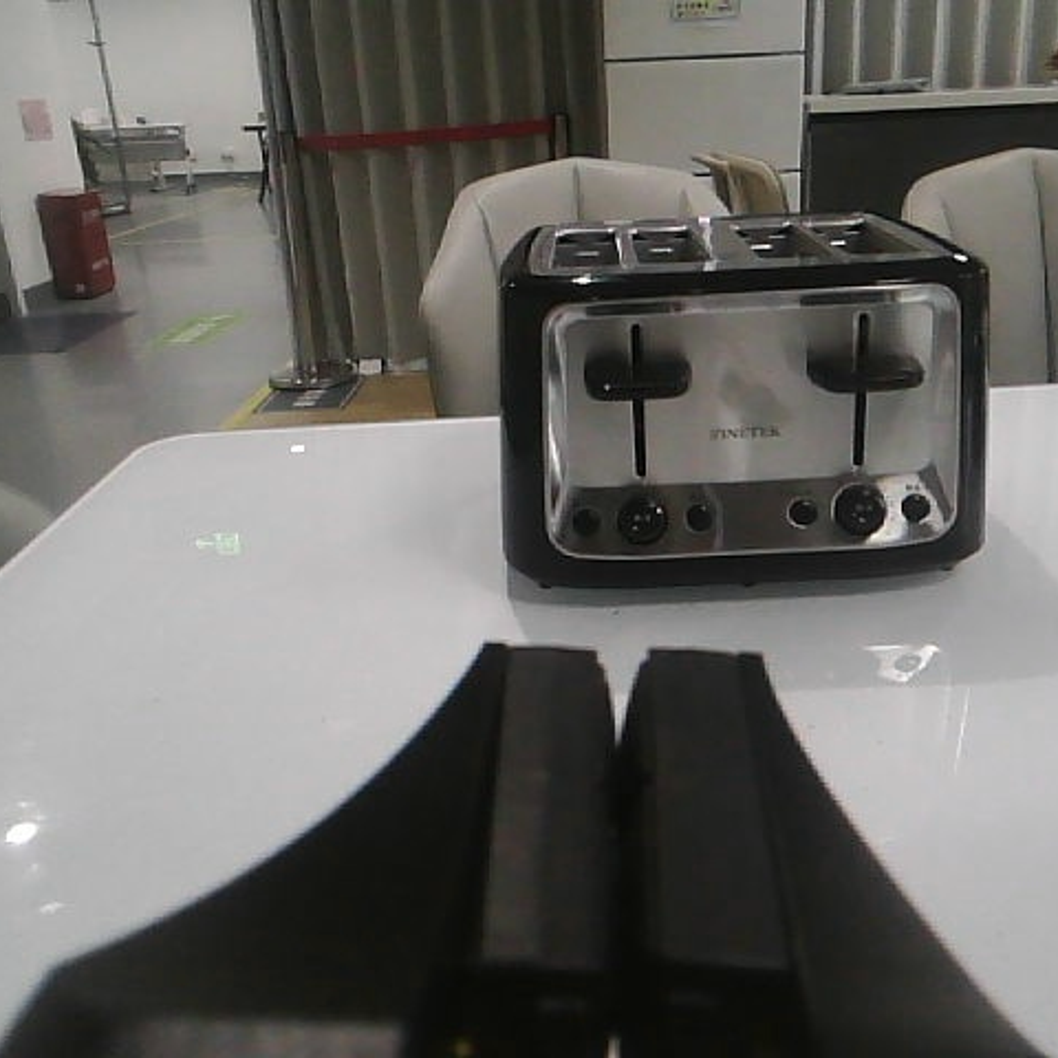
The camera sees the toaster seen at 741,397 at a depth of 56.0 cm.
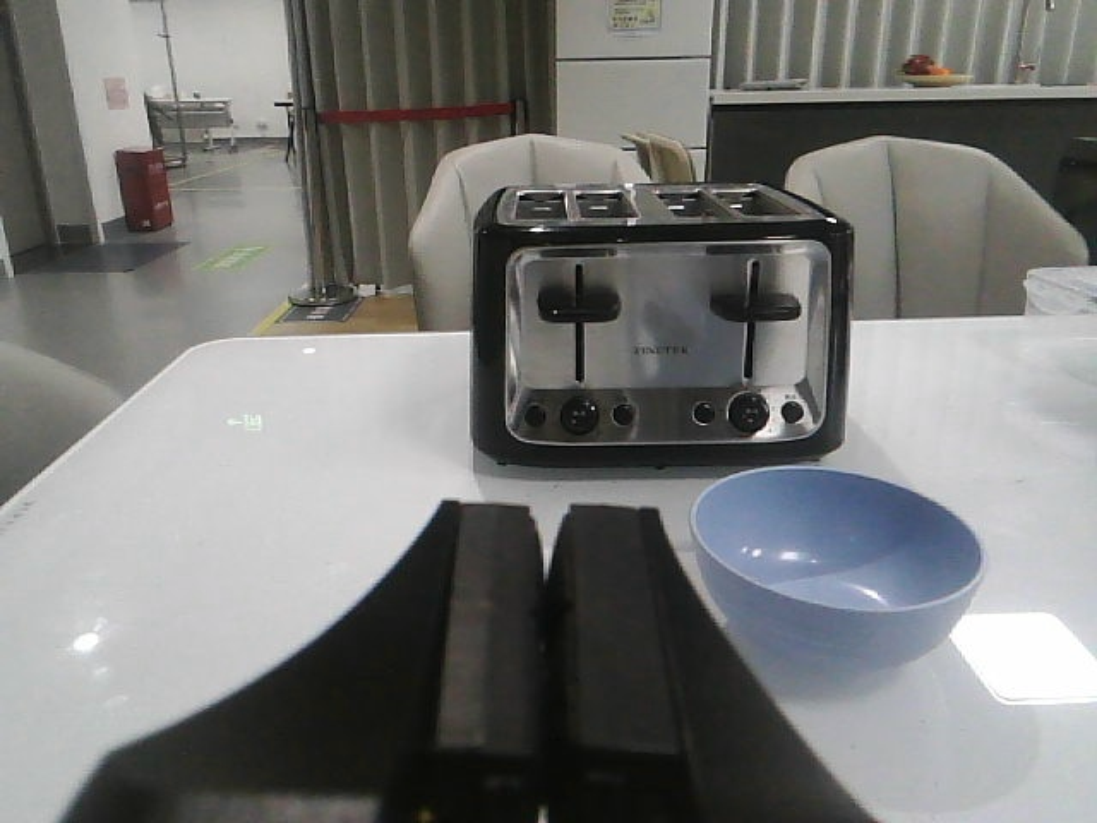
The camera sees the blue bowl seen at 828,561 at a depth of 46.0 cm.
